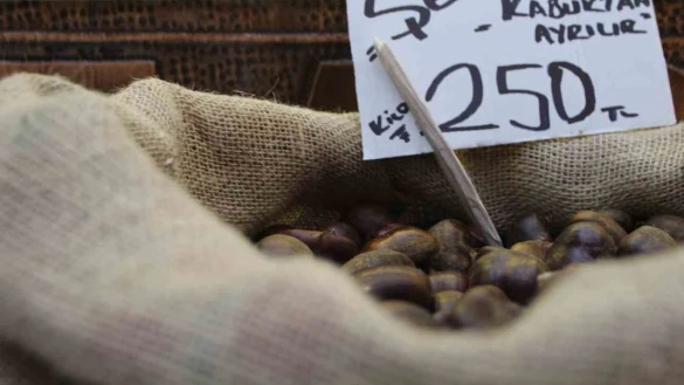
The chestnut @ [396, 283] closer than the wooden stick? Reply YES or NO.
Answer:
YES
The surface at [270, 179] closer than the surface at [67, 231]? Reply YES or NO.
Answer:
NO
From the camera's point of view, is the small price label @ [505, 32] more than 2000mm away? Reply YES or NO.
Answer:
NO
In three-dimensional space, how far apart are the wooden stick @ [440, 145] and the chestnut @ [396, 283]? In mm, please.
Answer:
Close to 145mm.
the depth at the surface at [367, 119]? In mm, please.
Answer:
Maybe 658mm.
